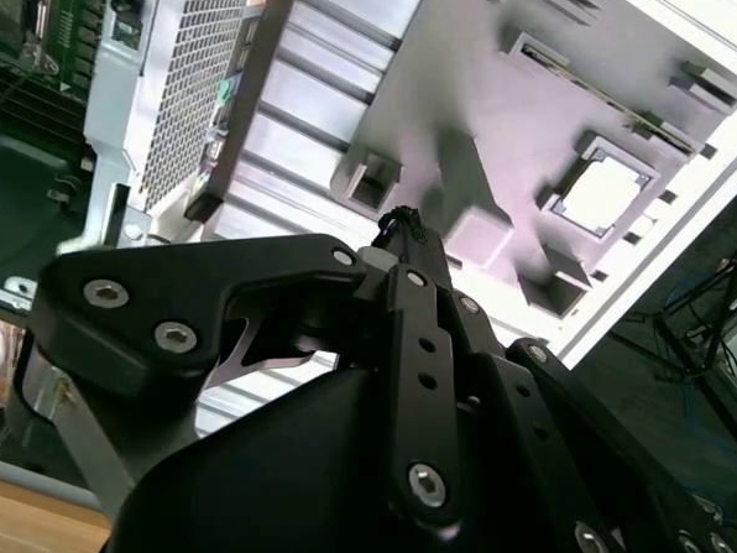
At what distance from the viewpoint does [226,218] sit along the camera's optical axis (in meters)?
0.402

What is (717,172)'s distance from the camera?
1.160ft

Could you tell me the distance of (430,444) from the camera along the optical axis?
0.072m

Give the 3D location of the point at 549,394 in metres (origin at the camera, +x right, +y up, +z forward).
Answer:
(0.041, -0.027, 0.110)

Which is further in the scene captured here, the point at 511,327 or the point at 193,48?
the point at 511,327

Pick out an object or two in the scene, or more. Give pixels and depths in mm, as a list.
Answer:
- cpu [601,194]: 346 mm

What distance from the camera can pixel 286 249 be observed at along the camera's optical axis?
0.109 meters

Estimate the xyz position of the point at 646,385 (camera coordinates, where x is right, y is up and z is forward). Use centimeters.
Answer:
(88.0, -34.5, 152.7)

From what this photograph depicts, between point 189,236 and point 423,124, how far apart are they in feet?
0.585

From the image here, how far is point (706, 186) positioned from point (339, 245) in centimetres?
35.8

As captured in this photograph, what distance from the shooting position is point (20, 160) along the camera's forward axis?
0.351 meters

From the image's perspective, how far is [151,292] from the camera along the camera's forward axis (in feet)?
0.267

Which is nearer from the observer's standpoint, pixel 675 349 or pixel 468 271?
pixel 468 271

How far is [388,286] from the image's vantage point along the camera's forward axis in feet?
0.382

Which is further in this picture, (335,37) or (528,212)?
(528,212)

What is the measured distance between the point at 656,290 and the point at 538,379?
4.783 feet

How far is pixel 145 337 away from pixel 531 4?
12.62 inches

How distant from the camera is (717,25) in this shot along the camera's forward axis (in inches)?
11.93
